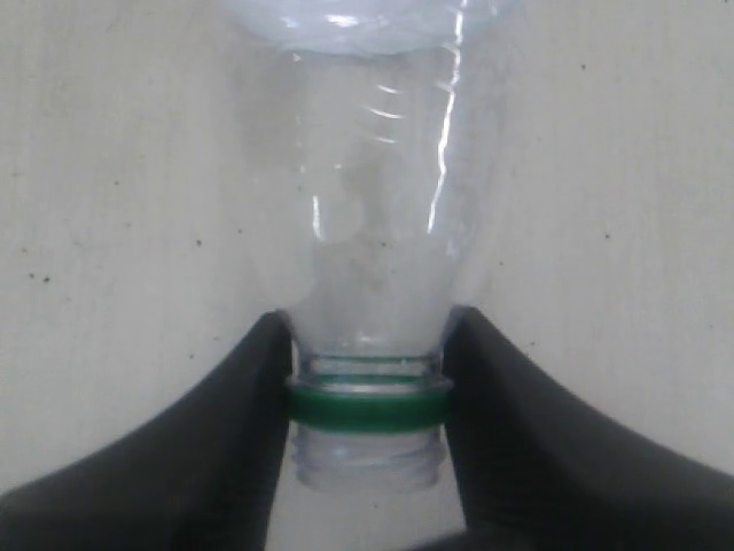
Work out how far the point at (451, 522) is from the camera's viewpoint. Use a full sentence.
=> The range from the camera to the point at (451, 522) is 13.7 centimeters.
I want to know how far the point at (419, 501) is from the camera. Use a full sentence.
=> Along the camera's viewing axis, the point at (419, 501) is 13.8 centimeters out.
Roughly how far is the point at (451, 522) from the point at (419, 501) in the actual scene? Use a full sentence.
=> In the real scene, the point at (451, 522) and the point at (419, 501) are separated by 0.9 centimeters, point to point.
